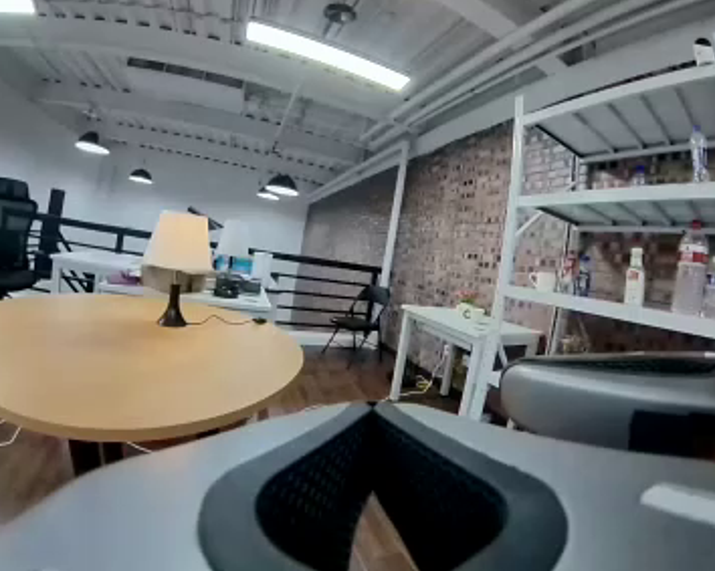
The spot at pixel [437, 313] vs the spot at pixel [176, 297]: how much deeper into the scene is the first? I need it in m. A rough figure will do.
by 1.2 m
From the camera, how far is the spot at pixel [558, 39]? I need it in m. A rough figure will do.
I'd estimate 1.3 m.
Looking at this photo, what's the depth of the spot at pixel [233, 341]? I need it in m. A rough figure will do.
Roughly 0.9 m from the viewpoint.
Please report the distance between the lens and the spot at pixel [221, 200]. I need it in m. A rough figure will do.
Close to 5.2 m.
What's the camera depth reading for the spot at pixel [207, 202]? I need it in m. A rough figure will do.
Roughly 5.1 m.
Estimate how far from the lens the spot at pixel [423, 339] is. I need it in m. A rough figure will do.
Looks like 3.0 m.
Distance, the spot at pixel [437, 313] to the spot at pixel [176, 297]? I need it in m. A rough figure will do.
Looks like 1.6 m.
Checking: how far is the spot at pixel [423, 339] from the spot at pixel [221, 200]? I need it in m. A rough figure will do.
About 4.3 m apart.
